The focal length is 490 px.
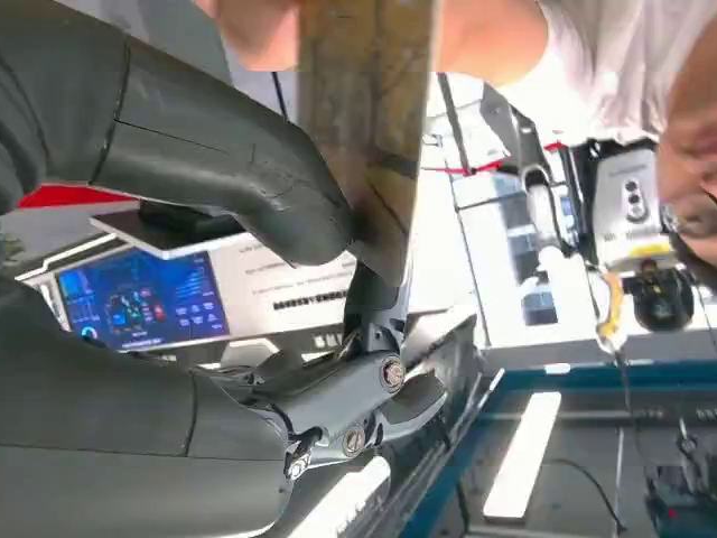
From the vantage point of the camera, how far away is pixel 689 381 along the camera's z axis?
3.305 meters

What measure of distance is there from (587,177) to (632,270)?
0.335 m

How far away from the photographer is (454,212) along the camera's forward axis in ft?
16.666

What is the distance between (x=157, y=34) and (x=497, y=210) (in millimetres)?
4301

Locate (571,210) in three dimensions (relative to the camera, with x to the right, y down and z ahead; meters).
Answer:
(0.715, -0.198, 1.658)

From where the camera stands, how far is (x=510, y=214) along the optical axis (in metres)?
4.927

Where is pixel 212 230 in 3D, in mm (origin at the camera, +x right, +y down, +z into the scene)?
(-315, -83, 1030)

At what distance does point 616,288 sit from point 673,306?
20.5 centimetres

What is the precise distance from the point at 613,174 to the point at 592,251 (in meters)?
0.261

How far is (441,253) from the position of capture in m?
5.124

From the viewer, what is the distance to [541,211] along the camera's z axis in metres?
1.697

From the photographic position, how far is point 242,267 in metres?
5.790

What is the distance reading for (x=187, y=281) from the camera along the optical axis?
19.850 feet

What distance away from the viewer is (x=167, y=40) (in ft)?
3.568
